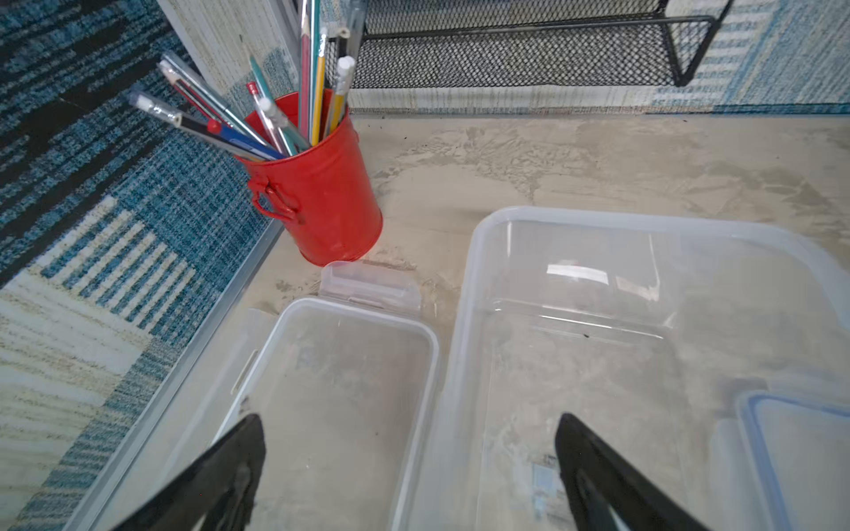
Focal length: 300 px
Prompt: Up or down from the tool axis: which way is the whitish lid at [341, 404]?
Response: down

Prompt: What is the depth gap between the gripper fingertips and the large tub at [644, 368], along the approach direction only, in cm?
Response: 8.0 cm

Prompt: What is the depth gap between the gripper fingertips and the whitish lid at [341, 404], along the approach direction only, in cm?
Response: 8.4 cm

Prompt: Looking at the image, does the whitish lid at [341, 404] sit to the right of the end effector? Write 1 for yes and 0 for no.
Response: 0

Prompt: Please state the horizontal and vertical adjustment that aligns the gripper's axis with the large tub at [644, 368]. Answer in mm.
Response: right: 152 mm / down: 60 mm

